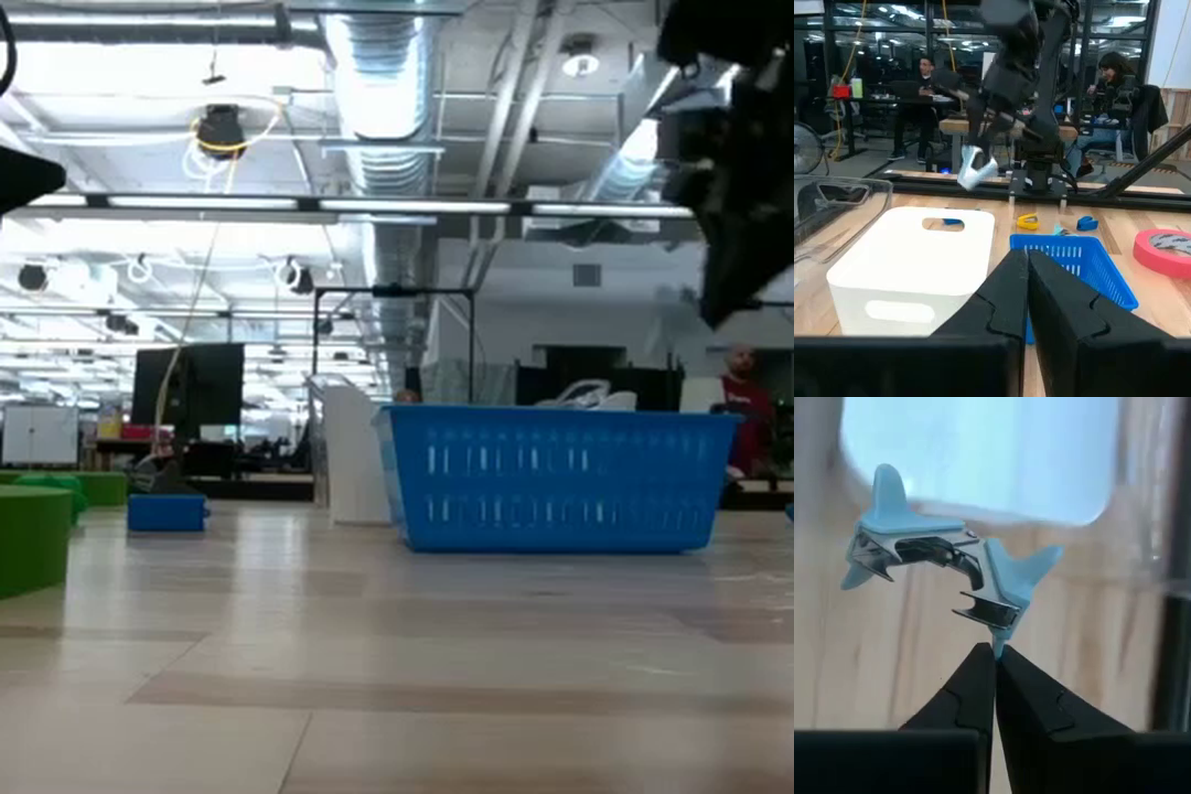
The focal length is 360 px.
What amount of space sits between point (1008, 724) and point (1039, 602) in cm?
20.0

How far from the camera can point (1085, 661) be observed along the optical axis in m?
0.302

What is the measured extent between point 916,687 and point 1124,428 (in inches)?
10.77

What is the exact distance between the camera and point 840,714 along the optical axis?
0.209 meters

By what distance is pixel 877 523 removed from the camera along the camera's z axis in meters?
0.102

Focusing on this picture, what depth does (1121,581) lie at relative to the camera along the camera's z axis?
0.319 m

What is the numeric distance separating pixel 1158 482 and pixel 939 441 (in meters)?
0.213

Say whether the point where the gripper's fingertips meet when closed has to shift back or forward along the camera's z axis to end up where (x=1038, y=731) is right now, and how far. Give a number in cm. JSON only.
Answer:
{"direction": "back", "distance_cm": 4.7}

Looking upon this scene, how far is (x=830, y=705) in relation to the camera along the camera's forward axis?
0.676ft

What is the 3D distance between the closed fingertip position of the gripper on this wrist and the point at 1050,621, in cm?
17.9

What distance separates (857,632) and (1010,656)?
149mm

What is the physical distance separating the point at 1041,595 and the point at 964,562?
0.178m

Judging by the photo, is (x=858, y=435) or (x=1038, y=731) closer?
(x=1038, y=731)

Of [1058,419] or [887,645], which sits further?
[1058,419]

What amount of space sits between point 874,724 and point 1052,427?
240mm

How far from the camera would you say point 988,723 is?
6.2 cm

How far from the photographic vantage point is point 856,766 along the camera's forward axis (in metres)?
0.034

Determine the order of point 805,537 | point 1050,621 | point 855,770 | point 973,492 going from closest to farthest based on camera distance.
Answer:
point 855,770
point 805,537
point 973,492
point 1050,621

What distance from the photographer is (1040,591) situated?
278mm

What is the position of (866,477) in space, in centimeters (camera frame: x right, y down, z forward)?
(-7.7, -7.2, 21.2)

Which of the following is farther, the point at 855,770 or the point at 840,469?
the point at 840,469

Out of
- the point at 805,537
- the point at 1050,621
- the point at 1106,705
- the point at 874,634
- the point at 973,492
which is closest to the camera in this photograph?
the point at 805,537

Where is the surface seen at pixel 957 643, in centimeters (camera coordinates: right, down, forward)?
(-2.5, 3.3, 24.6)

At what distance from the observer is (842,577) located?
20.8 centimetres

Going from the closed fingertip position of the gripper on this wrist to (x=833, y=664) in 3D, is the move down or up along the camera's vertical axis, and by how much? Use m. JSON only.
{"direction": "down", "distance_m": 0.022}

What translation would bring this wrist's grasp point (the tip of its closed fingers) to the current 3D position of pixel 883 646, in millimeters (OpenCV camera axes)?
(-70, 13, 111)

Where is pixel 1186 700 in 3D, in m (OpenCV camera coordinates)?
(0.181, 0.099, 0.351)
